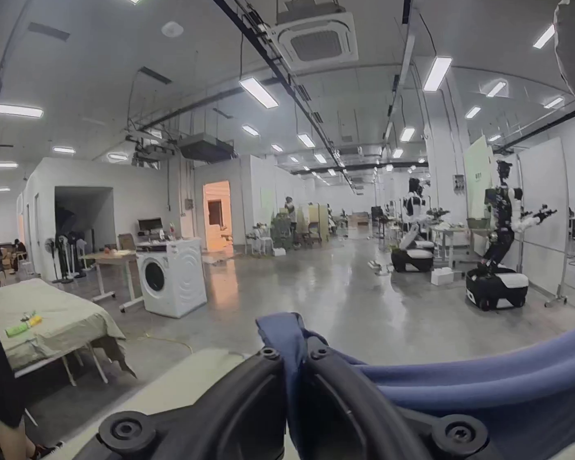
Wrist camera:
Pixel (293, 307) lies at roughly 2.59 m from the camera.
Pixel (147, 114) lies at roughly 6.39 m from the camera.
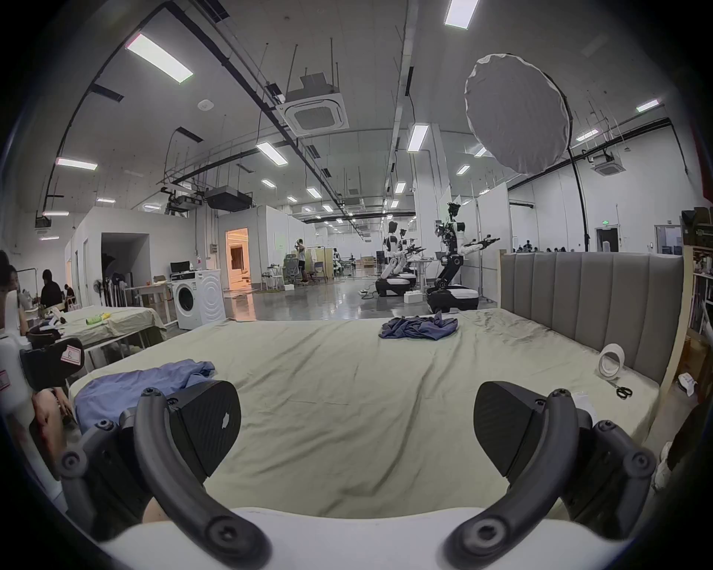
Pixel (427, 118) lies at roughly 5.17 m from the camera.
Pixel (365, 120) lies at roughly 5.36 m from the camera.
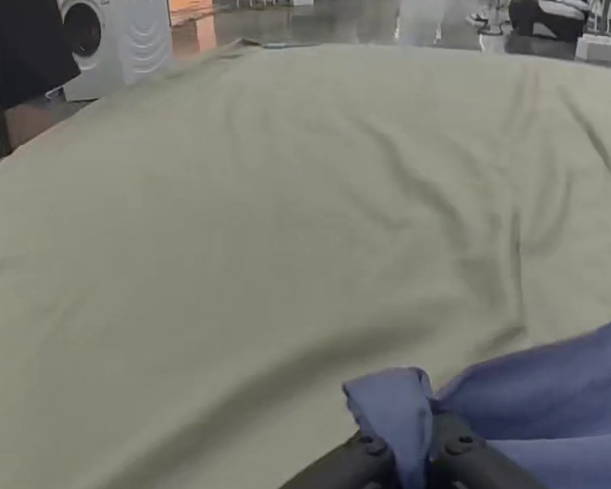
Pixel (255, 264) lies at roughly 0.33 m from the camera.
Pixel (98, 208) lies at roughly 0.43 m from the camera.
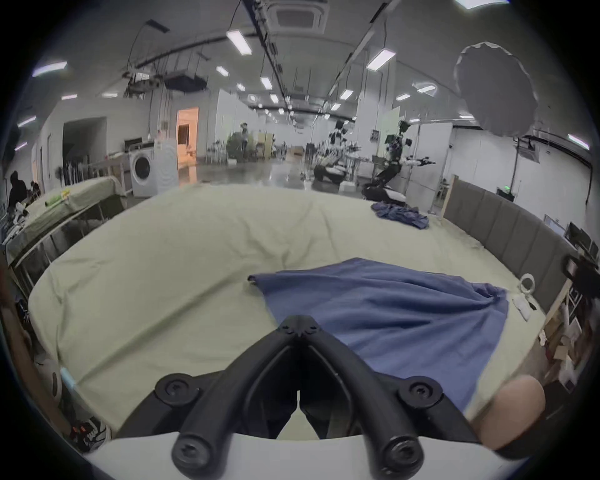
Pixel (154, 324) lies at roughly 0.19 m from the camera.
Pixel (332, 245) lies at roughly 0.48 m from the camera.
